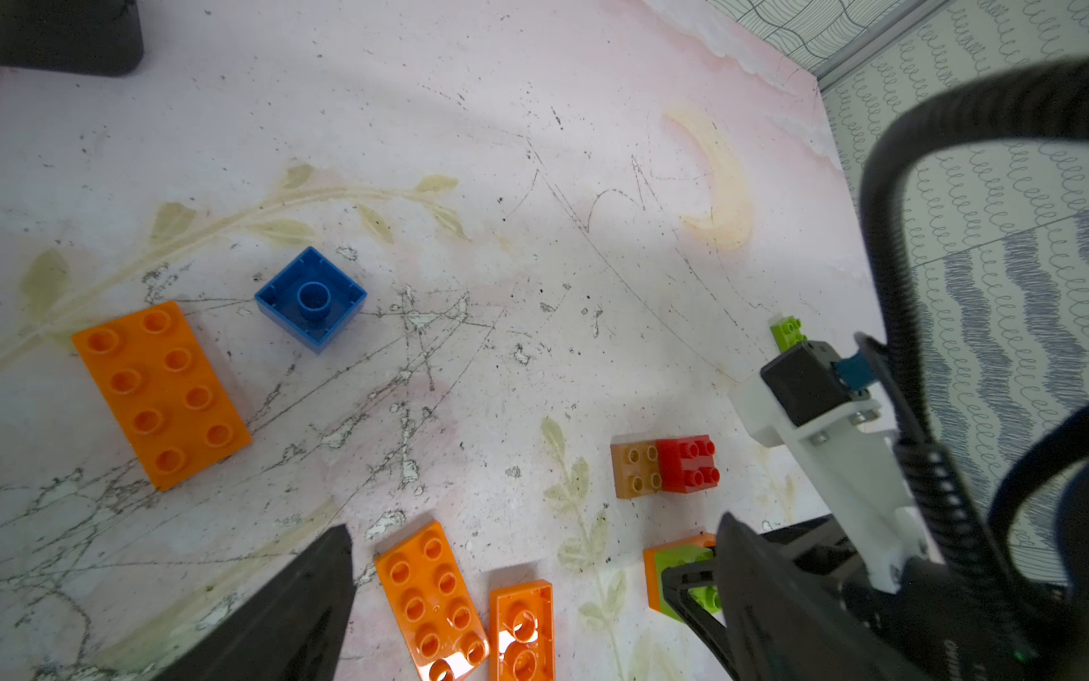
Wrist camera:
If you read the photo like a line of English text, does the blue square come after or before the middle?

Before

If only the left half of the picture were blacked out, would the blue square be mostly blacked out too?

Yes

